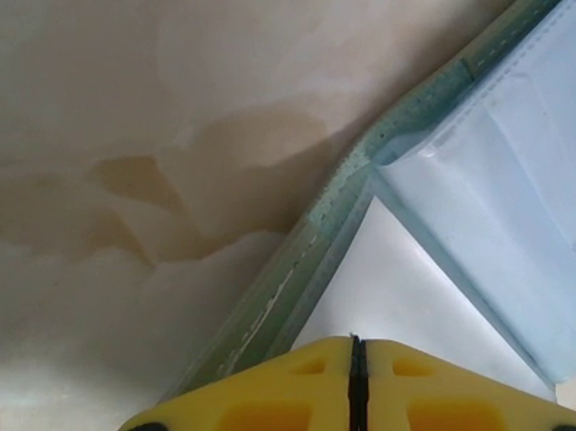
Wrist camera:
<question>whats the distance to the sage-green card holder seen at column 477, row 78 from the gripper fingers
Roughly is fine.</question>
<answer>6 centimetres</answer>
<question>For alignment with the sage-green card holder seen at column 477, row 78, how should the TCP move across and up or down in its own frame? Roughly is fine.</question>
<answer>2 centimetres to the right, then 4 centimetres up</answer>
